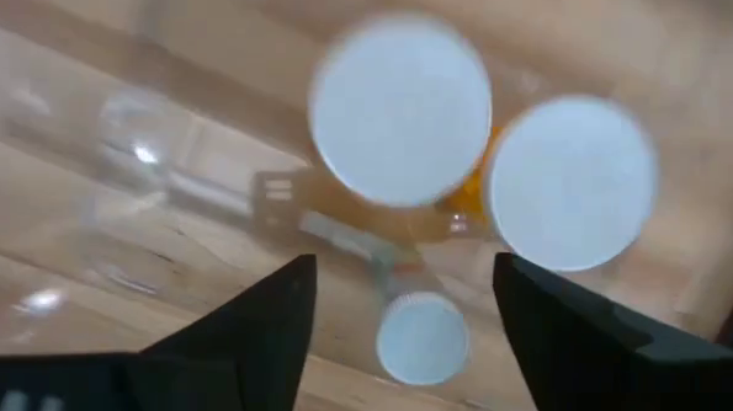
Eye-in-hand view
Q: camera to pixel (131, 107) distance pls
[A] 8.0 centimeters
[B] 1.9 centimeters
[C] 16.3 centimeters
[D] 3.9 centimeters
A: C
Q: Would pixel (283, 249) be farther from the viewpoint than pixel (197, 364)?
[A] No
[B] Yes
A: B
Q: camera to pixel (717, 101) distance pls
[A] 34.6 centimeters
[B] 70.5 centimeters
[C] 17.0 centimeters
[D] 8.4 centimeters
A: C
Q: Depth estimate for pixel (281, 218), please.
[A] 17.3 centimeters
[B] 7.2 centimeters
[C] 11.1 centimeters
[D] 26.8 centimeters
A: A
